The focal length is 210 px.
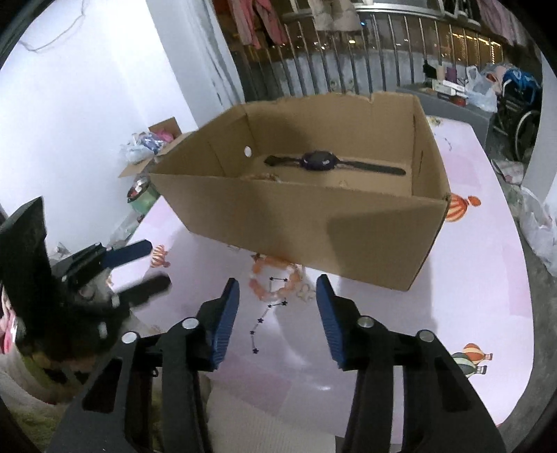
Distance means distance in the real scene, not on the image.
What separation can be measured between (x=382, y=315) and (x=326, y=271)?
0.229ft

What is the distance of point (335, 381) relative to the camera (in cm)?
13.7

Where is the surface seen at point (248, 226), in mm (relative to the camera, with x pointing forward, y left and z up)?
(201, 26, 4)

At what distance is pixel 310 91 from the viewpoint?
1.973 meters

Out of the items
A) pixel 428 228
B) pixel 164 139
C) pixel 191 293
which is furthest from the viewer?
pixel 164 139

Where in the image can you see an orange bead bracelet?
(259, 291)

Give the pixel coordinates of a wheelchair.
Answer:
(519, 108)

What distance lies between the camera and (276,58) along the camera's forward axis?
1.761 metres

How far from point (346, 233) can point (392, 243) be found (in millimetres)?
33

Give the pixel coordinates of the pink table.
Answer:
(470, 279)

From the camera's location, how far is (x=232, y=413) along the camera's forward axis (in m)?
0.133

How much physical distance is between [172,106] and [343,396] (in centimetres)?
151.7

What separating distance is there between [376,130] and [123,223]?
1.680 meters

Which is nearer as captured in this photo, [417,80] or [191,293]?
[191,293]

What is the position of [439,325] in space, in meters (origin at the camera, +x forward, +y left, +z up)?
(0.135, -0.144, -0.084)

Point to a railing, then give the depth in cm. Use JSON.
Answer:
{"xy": [366, 80], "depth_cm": 160.9}

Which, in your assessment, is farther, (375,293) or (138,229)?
(138,229)

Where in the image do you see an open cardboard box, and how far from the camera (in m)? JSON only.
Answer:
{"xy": [313, 223], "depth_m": 0.151}

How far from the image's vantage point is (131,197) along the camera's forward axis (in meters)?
1.061

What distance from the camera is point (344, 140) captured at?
308 mm

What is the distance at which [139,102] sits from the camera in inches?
43.93

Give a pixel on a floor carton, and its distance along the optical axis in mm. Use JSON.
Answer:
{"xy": [153, 146], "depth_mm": 1117}

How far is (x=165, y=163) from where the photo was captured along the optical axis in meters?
0.248
